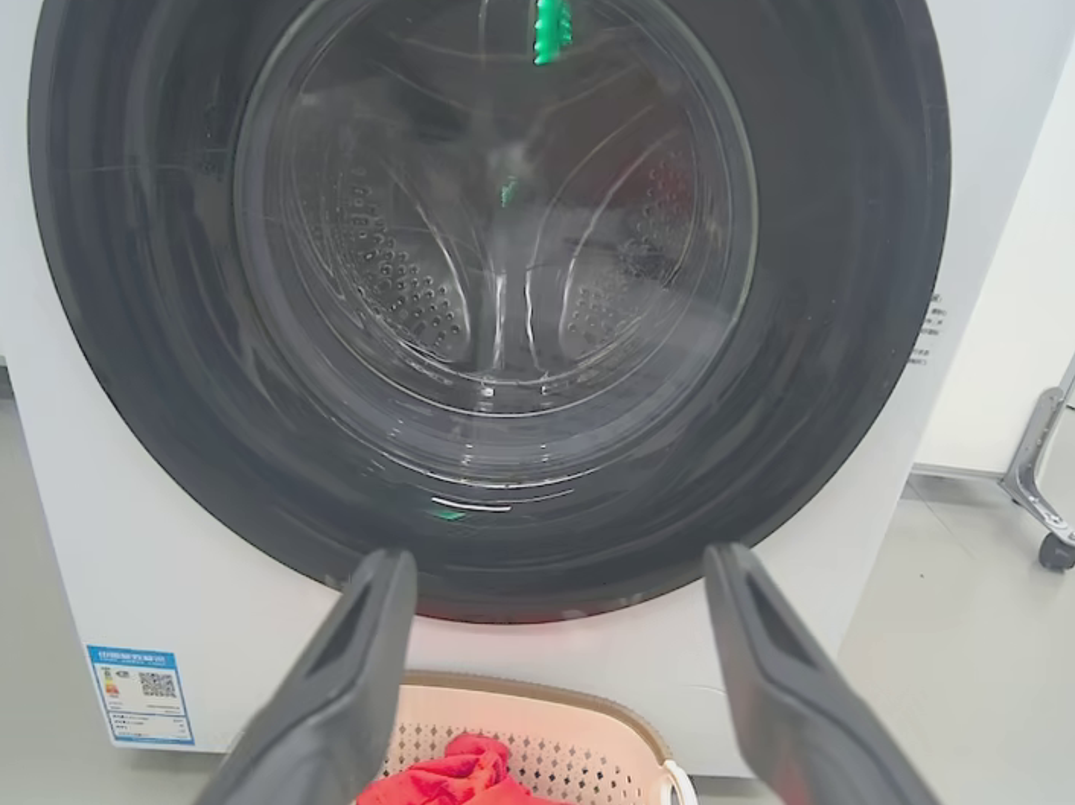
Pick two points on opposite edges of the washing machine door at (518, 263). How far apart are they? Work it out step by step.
Actual size: about 48.6 cm
Endpoints: (49, 263), (937, 263)
Size in pixels = 937 - 49 = 888 px
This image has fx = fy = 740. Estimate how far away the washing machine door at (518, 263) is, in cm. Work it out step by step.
Distance = focal length * actual size / size in pixels = 740 * 48.6 / 888 = 40.5 cm
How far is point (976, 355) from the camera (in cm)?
109.8
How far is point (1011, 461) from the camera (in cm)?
118.3
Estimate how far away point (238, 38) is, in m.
0.376
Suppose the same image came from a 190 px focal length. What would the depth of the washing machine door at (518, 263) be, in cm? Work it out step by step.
Distance = focal length * actual size / size in pixels = 190 * 48.6 / 888 = 10.4 cm
